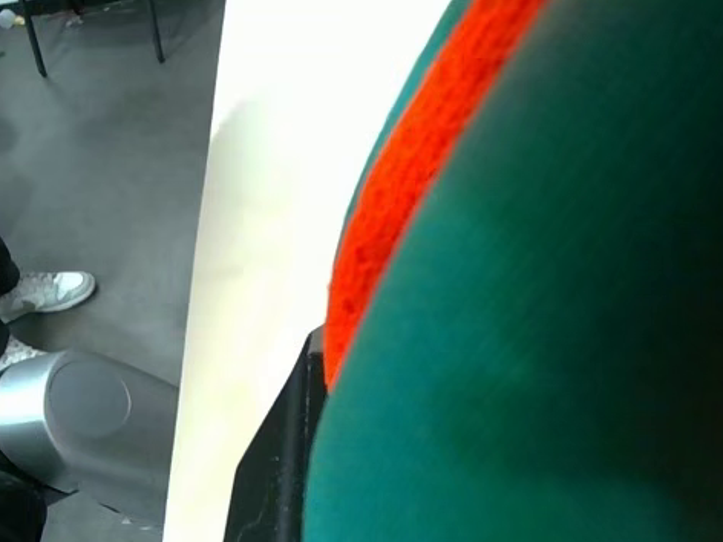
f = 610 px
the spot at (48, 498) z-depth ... 33.9 centimeters.
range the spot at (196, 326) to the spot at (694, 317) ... 27.5 centimeters.
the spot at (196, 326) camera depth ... 30.5 centimeters.
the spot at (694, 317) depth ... 5.7 centimeters.
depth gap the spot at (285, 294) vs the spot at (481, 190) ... 24.5 centimeters.
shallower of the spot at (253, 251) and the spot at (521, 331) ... The spot at (521, 331).
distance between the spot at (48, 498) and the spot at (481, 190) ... 37.0 centimeters.
